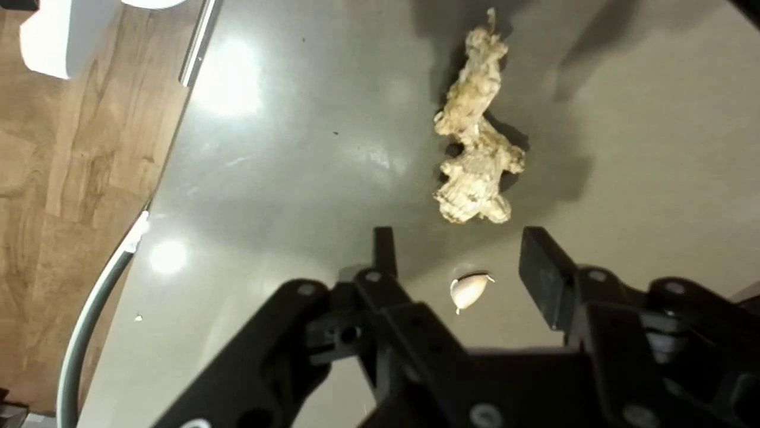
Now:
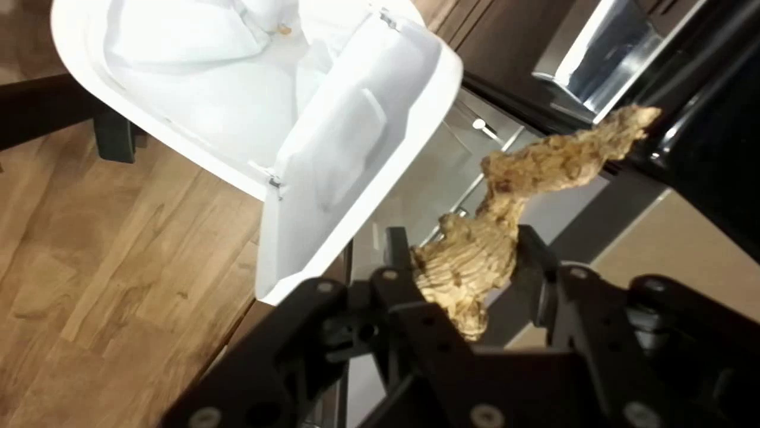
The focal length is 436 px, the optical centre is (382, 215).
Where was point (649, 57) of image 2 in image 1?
out of view
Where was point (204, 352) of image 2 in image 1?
hidden
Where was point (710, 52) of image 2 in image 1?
out of view
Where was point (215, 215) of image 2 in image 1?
[154, 67]
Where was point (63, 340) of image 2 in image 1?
[50, 215]
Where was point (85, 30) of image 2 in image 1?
out of view
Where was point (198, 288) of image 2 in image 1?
[160, 150]
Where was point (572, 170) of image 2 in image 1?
moved
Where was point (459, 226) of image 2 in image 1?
moved
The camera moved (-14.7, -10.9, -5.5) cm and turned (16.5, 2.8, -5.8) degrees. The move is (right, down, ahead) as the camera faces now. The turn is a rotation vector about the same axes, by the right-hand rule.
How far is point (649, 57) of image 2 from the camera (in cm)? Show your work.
Same point in image 1: out of view, so can't triangulate
Depth: about 24.7 cm
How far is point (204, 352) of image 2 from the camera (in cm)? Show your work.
Same point in image 1: hidden, so can't triangulate
Depth: about 137.6 cm
